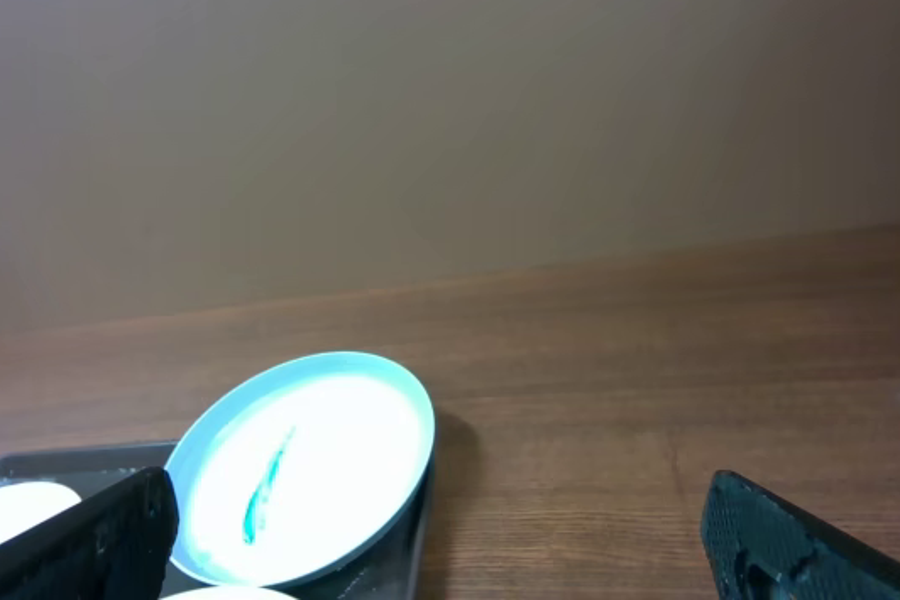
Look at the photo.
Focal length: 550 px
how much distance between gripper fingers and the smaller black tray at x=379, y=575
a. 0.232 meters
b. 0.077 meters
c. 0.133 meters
a

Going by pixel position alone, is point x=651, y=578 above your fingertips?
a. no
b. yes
a

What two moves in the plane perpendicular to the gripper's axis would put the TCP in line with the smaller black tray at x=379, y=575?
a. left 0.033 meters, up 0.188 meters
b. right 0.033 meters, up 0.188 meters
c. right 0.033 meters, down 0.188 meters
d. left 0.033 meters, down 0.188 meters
d

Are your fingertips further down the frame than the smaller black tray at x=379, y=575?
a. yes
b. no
b

